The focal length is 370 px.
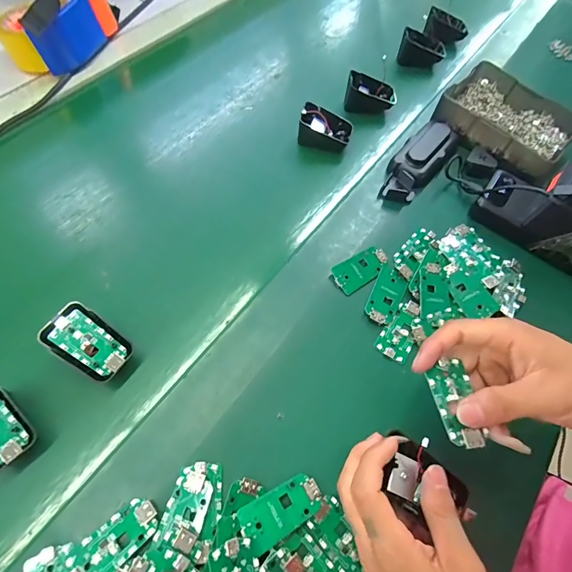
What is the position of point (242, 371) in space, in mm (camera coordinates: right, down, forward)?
(-40, 78, 334)

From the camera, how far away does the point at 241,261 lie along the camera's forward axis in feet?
1.750

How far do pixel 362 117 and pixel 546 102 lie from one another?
0.791ft

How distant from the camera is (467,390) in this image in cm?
26.9

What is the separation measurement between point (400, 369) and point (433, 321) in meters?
0.061

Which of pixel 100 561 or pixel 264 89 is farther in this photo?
pixel 264 89

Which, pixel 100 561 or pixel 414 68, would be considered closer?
pixel 100 561

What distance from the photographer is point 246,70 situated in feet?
1.819

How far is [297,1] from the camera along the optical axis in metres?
0.763

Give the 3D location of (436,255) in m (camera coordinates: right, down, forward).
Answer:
(0.164, -0.034, 0.398)

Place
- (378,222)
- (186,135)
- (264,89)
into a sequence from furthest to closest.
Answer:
(264,89), (186,135), (378,222)

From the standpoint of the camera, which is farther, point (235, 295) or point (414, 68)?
point (414, 68)

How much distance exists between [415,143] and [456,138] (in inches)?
2.65

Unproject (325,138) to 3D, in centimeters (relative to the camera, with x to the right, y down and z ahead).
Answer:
(5.0, -18.4, 45.8)

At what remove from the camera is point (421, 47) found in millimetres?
554

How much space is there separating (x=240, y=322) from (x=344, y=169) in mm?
249

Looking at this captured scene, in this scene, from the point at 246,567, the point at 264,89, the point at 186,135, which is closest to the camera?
the point at 246,567

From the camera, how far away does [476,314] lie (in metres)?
0.362

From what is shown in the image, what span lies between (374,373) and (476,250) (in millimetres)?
181

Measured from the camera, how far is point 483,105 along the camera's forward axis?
510 mm

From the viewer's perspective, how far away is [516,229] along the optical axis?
40.9 cm

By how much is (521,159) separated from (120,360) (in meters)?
0.502

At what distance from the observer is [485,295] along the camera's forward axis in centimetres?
36.6
